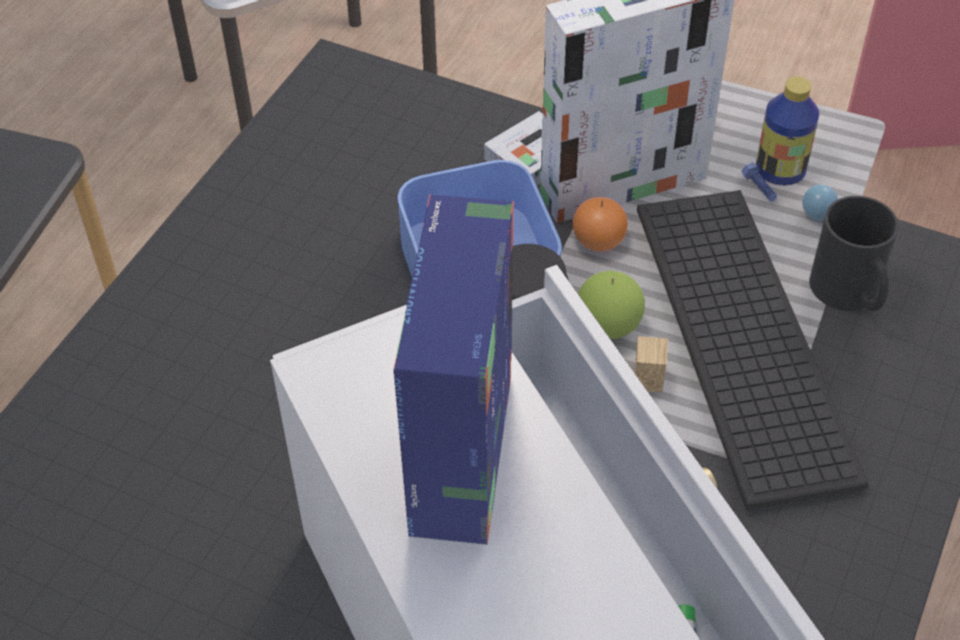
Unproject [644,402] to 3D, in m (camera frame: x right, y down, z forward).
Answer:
(0.139, 0.070, 1.217)

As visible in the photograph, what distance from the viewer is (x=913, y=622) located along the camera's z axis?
4.554ft

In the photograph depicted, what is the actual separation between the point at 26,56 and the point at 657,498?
2271 millimetres

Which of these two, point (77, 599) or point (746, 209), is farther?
point (746, 209)

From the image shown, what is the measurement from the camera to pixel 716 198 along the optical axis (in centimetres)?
173.2

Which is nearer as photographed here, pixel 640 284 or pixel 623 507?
pixel 623 507

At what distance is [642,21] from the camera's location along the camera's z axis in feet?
5.047

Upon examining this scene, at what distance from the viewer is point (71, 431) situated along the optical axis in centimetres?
154.2

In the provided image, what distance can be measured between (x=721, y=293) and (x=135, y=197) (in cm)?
151.3

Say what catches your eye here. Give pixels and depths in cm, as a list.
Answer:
- bottle (788, 134): 170.4 cm
- ball (818, 201): 169.9 cm

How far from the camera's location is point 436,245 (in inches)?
40.62

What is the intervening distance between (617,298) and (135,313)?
55.2cm

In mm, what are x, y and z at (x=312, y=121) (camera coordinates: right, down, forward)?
(-216, -256, 1853)

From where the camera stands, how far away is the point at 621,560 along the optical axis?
1.109 metres

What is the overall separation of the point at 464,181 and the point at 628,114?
210 mm

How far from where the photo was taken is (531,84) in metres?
3.001

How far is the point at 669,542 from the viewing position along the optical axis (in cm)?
124.7

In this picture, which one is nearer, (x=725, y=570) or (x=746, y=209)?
(x=725, y=570)
